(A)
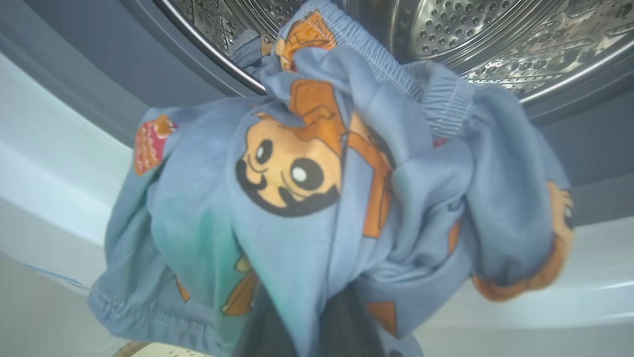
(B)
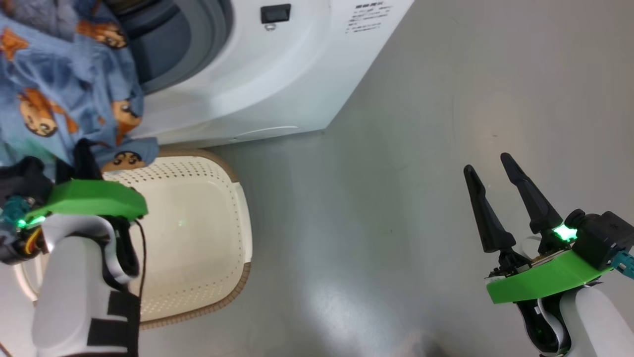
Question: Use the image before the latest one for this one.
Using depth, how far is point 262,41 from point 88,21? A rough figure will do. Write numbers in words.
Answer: One hundred seventy-nine millimetres.

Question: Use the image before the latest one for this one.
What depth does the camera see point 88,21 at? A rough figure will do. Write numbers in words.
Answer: Ninety-six millimetres.

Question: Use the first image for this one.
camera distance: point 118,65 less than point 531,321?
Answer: Yep.

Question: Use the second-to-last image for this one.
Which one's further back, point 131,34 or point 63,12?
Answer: Point 131,34.

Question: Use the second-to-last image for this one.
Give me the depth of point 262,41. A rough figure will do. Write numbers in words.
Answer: Two hundred fifty-four millimetres.

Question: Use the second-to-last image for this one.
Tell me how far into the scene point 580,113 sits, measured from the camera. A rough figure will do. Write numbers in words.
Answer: One hundred nine millimetres.

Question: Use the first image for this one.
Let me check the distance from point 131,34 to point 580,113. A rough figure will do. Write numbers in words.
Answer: Two hundred twenty-three millimetres.

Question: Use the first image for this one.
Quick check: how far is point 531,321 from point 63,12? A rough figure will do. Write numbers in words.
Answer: Two hundred eighty-six millimetres.

